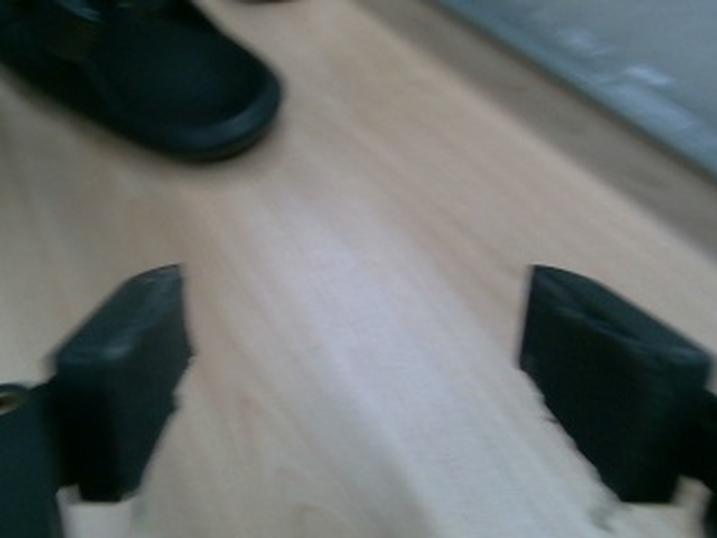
What depth does the camera see the spot at <77, 167> at (meters)? Answer in a sentence.
Answer:
In this image, the depth of the spot at <77, 167> is roughly 0.260 m.
How much distance separates the camera from the spot at <110, 66> (meters)? Answer in a sentence.
Answer:
The range from the camera to the spot at <110, 66> is 0.257 m.
Which has the larger distance to the camera, the spot at <534, 70> or the spot at <182, 353>? Answer in a sentence.
Answer:
Seen from the camera, of the spot at <534, 70> and the spot at <182, 353> the further one is the spot at <534, 70>.
